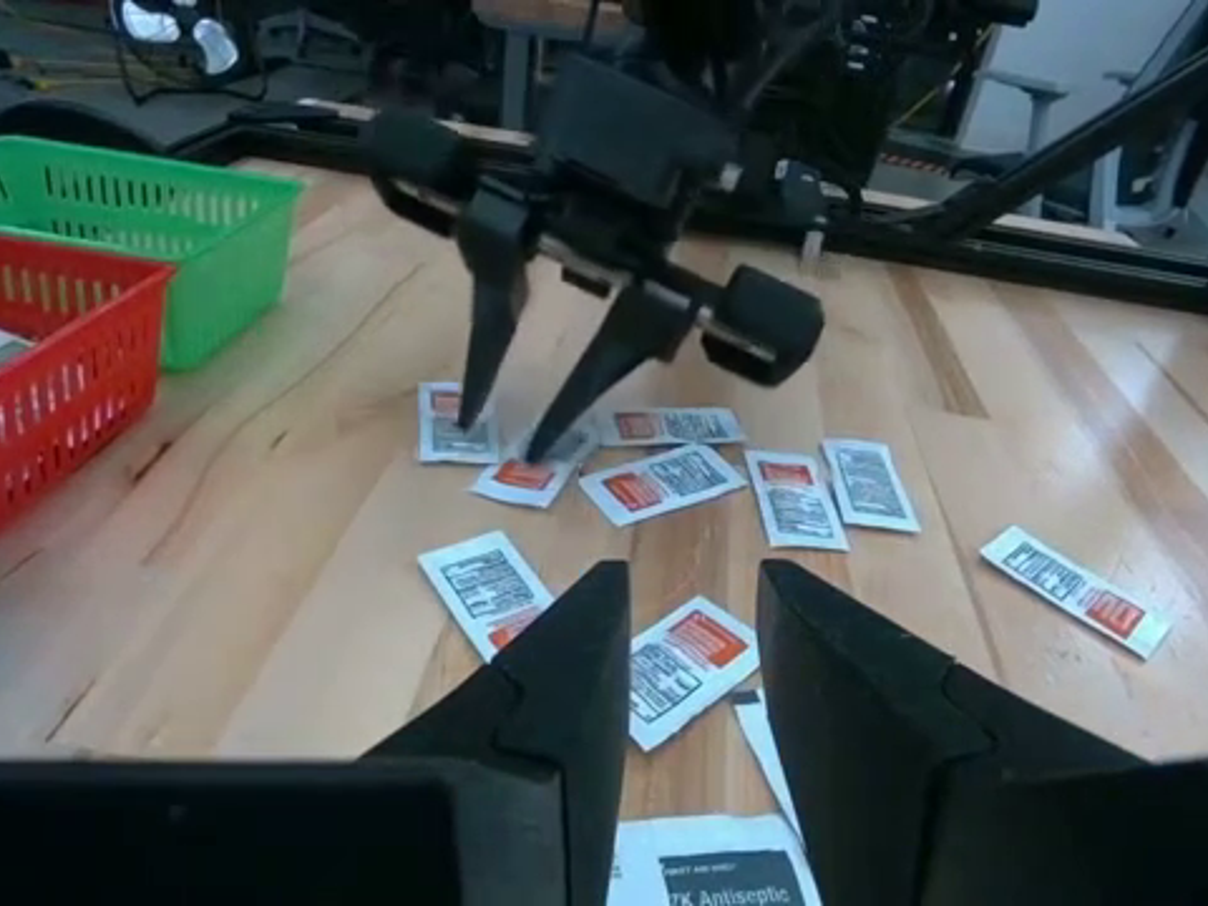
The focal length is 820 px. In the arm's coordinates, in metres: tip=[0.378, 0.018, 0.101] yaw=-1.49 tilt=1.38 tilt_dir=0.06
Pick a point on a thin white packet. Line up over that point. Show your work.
Thin white packet: at (1058, 580)
Where the gripper would land: below the image
Gap right in the image ≈ 0.160 m
Gap up in the image ≈ 0.152 m
Image right, in the arm's axes = (cos(yaw), sin(yaw)) = (cos(-1.49), sin(-1.49)) = (0.081, -0.997)
Image up, in the arm's axes = (-sin(yaw), cos(yaw)) = (0.997, 0.081)
Move = gap right × image right + gap up × image up = 0.160 × (0.081, -0.997) + 0.152 × (0.997, 0.081) = (0.165, -0.147) m
New position = tip + move = (0.378, 0.018) + (0.165, -0.147) = (0.543, -0.129) m
Distance to move = √(0.165² + (-0.147)²) = 0.221 m
Already lined up (within 0.02 m)? 0.221 ≥ 0.02, so no
